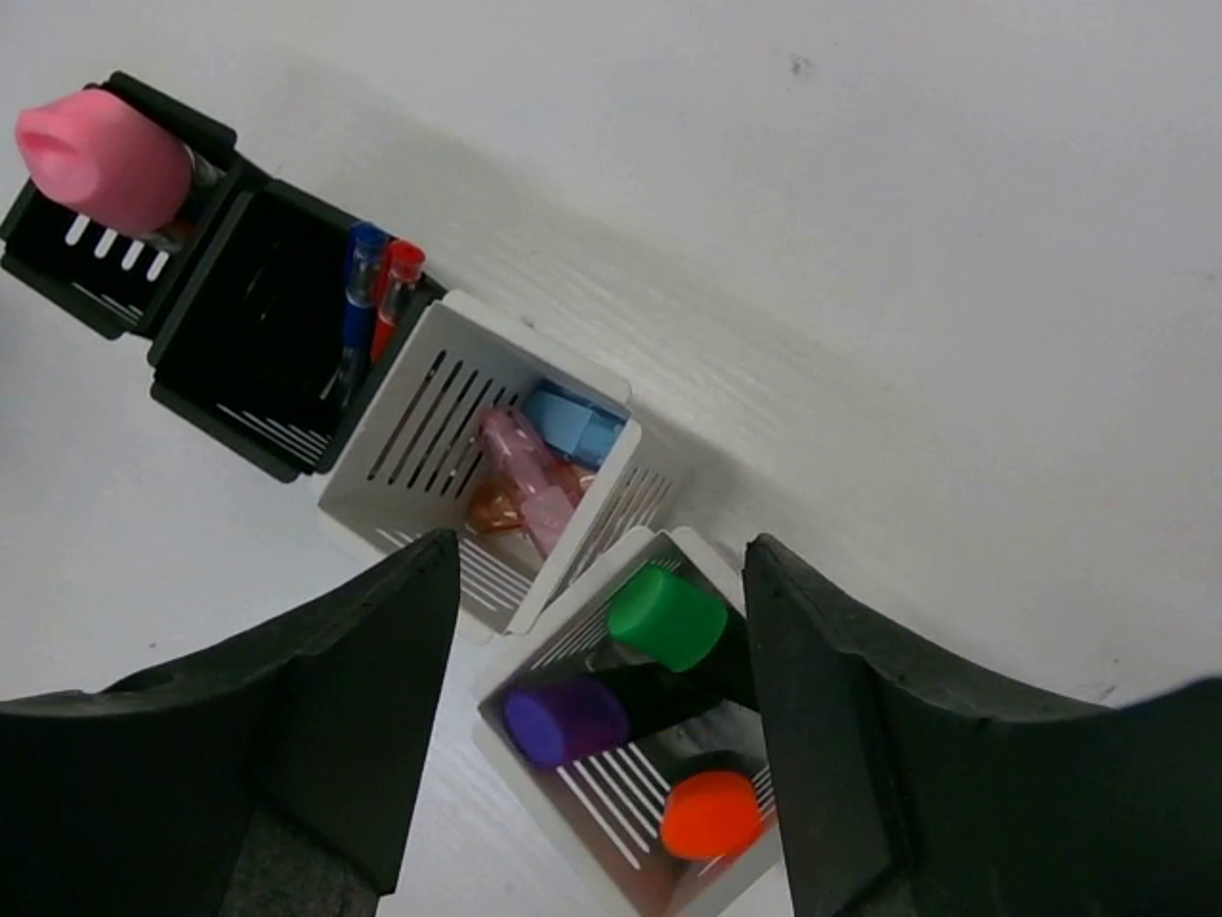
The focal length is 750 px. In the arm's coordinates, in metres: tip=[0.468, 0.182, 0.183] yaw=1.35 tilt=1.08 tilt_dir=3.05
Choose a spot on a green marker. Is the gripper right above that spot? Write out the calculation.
Green marker: at (665, 614)
Spot straight below the gripper: (667, 566)
Gap right in the picture ~ -0.001 m
Gap up in the picture ~ -0.014 m
Picture right, in the arm's axes = (cos(yaw), sin(yaw)) = (cos(1.35), sin(1.35)) = (0.219, 0.976)
Picture up, in the arm's axes = (-sin(yaw), cos(yaw)) = (-0.976, 0.219)
Move = gap right * picture right + gap up * picture up = -0.001 * (0.219, 0.976) + (-0.014) * (-0.976, 0.219) = (0.013, -0.004) m
Target = tip + move = (0.468, 0.182) + (0.013, -0.004) = (0.481, 0.178) m
Length of the move = sqrt(0.013**2 + (-0.004)**2) = 0.014 m
Lined up (within 0.02 m)? 0.014 < 0.02, so yes
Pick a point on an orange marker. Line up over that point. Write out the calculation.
Orange marker: at (711, 812)
Spot straight below the gripper: (667, 566)
Gap right in the picture ~ 0.013 m
Gap up in the picture ~ -0.065 m
Picture right, in the arm's axes = (cos(yaw), sin(yaw)) = (cos(1.35), sin(1.35)) = (0.219, 0.976)
Picture up, in the arm's axes = (-sin(yaw), cos(yaw)) = (-0.976, 0.219)
Move = gap right * picture right + gap up * picture up = 0.013 * (0.219, 0.976) + (-0.065) * (-0.976, 0.219) = (0.066, -0.002) m
Target = tip + move = (0.468, 0.182) + (0.066, -0.002) = (0.534, 0.180) m
Length of the move = sqrt(0.066**2 + (-0.002)**2) = 0.066 m
Lined up before the move (within 0.02 m)? 0.066 >= 0.02, so no
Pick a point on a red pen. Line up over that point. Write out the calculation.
Red pen: at (401, 279)
Spot straight below the gripper: (667, 566)
Gap right in the picture ~ -0.074 m
Gap up in the picture ~ 0.084 m
Picture right, in the arm's axes = (cos(yaw), sin(yaw)) = (cos(1.35), sin(1.35)) = (0.219, 0.976)
Picture up, in the arm's axes = (-sin(yaw), cos(yaw)) = (-0.976, 0.219)
Move = gap right * picture right + gap up * picture up = -0.074 * (0.219, 0.976) + 0.084 * (-0.976, 0.219) = (-0.098, -0.054) m
Target = tip + move = (0.468, 0.182) + (-0.098, -0.054) = (0.370, 0.128) m
Length of the move = sqrt((-0.098)**2 + (-0.054)**2) = 0.112 m
Lined up before the move (within 0.02 m)? 0.112 >= 0.02, so no
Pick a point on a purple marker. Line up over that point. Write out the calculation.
Purple marker: at (569, 721)
Spot straight below the gripper: (667, 566)
Gap right in the picture ~ -0.025 m
Gap up in the picture ~ -0.043 m
Picture right, in the arm's axes = (cos(yaw), sin(yaw)) = (cos(1.35), sin(1.35)) = (0.219, 0.976)
Picture up, in the arm's axes = (-sin(yaw), cos(yaw)) = (-0.976, 0.219)
Move = gap right * picture right + gap up * picture up = -0.025 * (0.219, 0.976) + (-0.043) * (-0.976, 0.219) = (0.036, -0.034) m
Target = tip + move = (0.468, 0.182) + (0.036, -0.034) = (0.504, 0.148) m
Length of the move = sqrt(0.036**2 + (-0.034)**2) = 0.050 m
Lined up before the move (within 0.02 m)? 0.050 >= 0.02, so no
